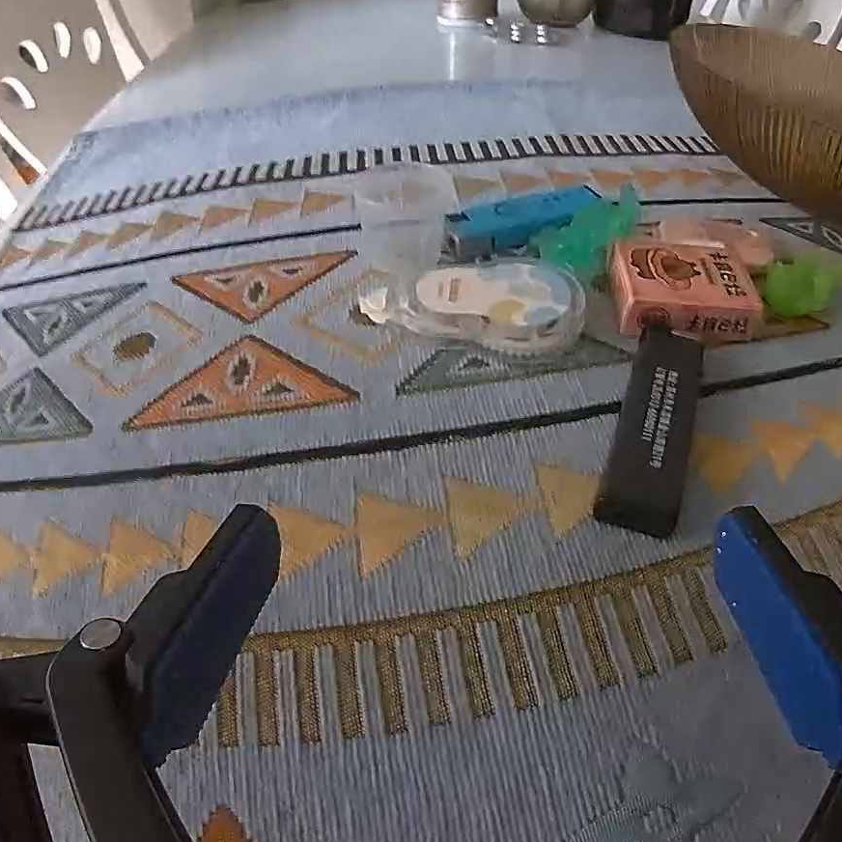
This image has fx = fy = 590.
Can you measure the patterned mat located at (401, 815) to the pink box located at (686, 289)?
1. 41 mm
2. 192 mm
3. 19 mm
4. 89 mm
Answer: 2
What is the Euclidean distance between the green toy located at (806, 284) and the black lighter located at (652, 429)?
1. 114 mm
2. 207 mm
3. 63 mm
4. 35 mm
Answer: 1
Distance of the blue lighter located at (517, 216) from the lens?
1. 258 mm
2. 2482 mm
3. 1167 mm
4. 549 mm
Answer: 1
Could you tell me the width of the black lighter located at (652, 429)?
1. 24 mm
2. 41 mm
Answer: 1
Which is closest to the camera between the green toy located at (806, 284) and the black lighter located at (652, 429)?
1. the green toy
2. the black lighter
Answer: 2
